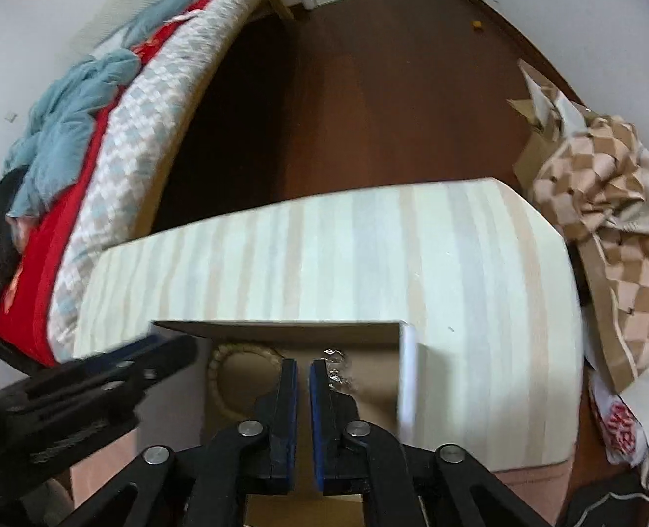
Let me know the depth of pixel (388,45). Measure in inches. Return JSON.
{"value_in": 41.3}
I'd like the distance from the camera to pixel (172,234). Measure in inches. Return JSON.
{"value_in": 12.9}
Find the distance between pixel (388,45) and pixel (172,234). Measure in inches. Return JSON.
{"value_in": 49.6}
how far between pixel (229,184) and pixel (540,409)
Measure in inches. Return JSON.
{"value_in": 41.3}
Between pixel (218,389) and pixel (402,223), what's the distance, in inches? Return JSON.
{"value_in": 8.0}
